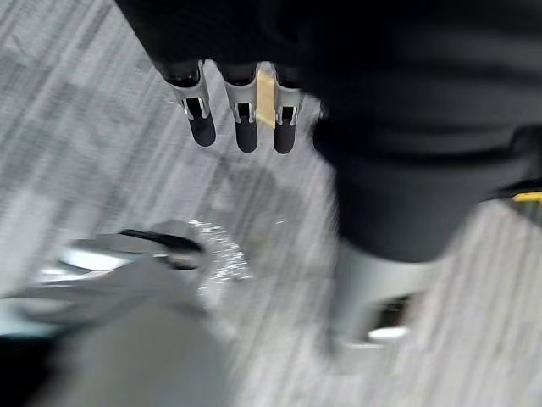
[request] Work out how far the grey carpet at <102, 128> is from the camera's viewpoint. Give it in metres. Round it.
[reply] about 0.66m
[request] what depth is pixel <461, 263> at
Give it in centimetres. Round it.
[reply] about 87cm
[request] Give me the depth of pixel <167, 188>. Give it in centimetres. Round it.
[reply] about 69cm
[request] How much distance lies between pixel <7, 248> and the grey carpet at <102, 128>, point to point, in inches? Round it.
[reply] about 14in
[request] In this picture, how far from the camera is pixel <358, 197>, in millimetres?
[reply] about 98mm
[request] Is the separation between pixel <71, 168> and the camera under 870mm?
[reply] yes
